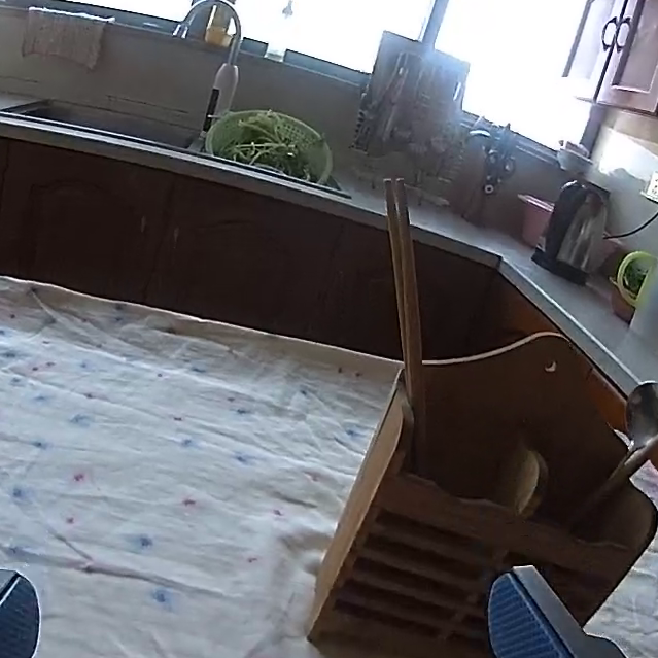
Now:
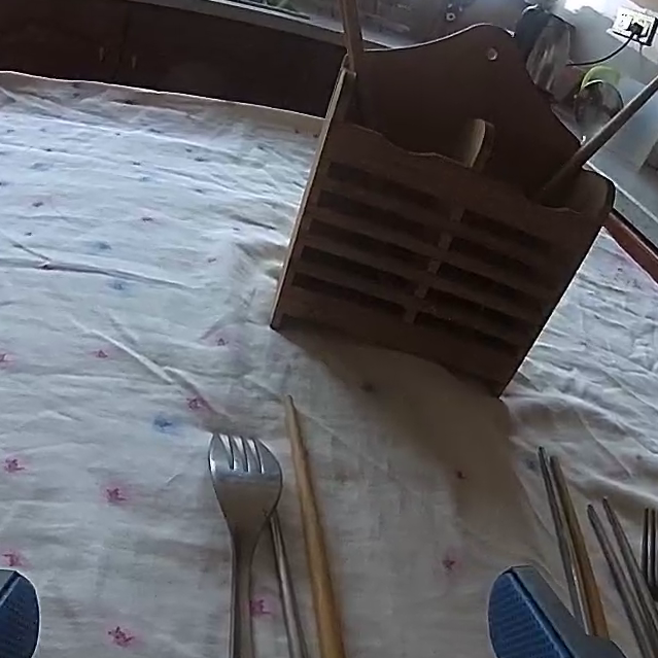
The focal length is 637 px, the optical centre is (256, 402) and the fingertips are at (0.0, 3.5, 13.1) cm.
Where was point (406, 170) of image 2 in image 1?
[454, 518]
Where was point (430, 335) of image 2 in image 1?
[461, 649]
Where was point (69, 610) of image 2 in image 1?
out of view
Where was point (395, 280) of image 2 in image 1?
[433, 608]
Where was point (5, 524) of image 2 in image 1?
out of view
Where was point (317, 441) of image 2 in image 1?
out of view
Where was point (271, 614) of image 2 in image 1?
out of view
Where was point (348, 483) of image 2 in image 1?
out of view
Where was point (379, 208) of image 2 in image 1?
[424, 549]
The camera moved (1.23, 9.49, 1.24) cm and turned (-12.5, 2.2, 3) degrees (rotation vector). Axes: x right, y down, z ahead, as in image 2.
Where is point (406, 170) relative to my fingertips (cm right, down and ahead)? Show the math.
In image 1: (454, 518)
Lens distortion: too large to triangulate
Depth by eye ≈ 27.7 cm
Right of the camera ≈ 7.0 cm
Down from the camera ≈ -10.8 cm
From the fingertips = (right, down, depth) - fingertips = (7.0, -10.8, 27.7) - (0.0, 3.5, 13.1) = (7.0, -14.3, 14.6) cm
Between the fingers? no
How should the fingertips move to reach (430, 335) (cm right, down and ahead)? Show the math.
In image 1: (461, 649)
Lens distortion: too large to triangulate
Depth by eye ≈ 33.3 cm
Right of the camera ≈ 9.4 cm
Down from the camera ≈ -3.6 cm
From the fingertips = (right, down, depth) - fingertips = (9.4, -3.6, 33.3) - (0.0, 3.5, 13.1) = (9.4, -7.1, 20.2) cm
Between the fingers? no
